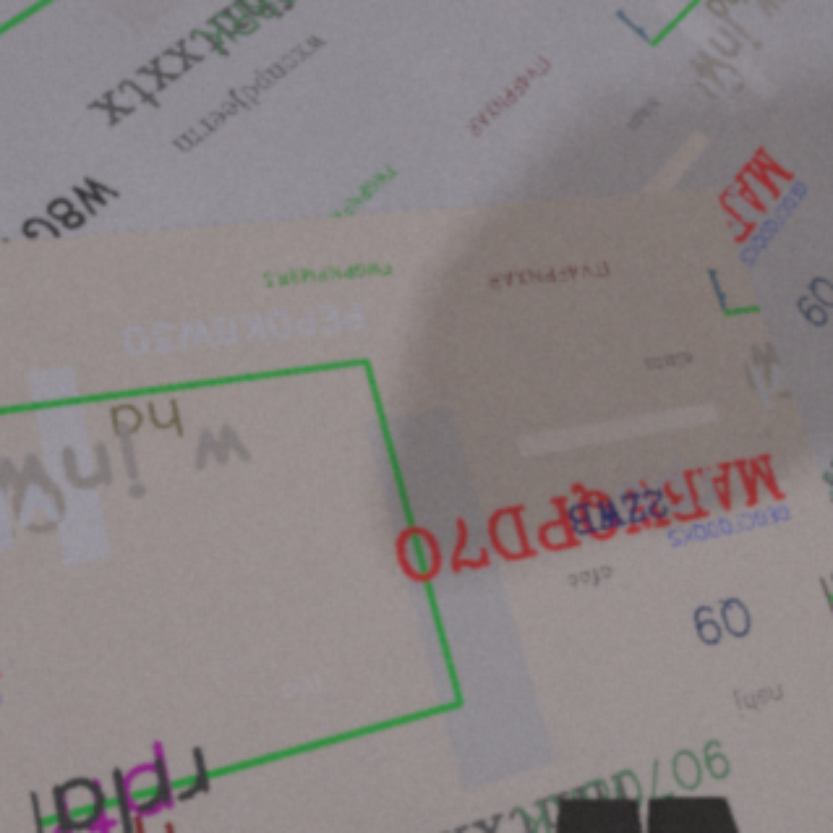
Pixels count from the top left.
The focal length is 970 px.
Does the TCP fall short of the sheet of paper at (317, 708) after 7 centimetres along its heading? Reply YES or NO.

NO

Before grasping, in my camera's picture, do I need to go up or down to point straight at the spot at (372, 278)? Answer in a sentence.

Going by the hand-eye camera, the hand must shift toward the spot at (372, 278) up.

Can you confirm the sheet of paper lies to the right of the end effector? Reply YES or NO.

NO

